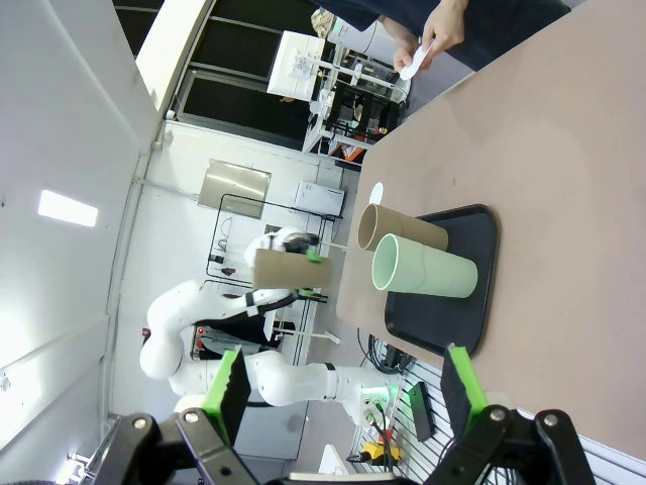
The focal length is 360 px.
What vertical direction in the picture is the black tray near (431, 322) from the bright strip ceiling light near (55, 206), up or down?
down

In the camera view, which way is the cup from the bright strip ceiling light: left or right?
right

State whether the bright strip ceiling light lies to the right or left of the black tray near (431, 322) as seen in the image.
left

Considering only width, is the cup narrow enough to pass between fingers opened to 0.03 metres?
Nope.

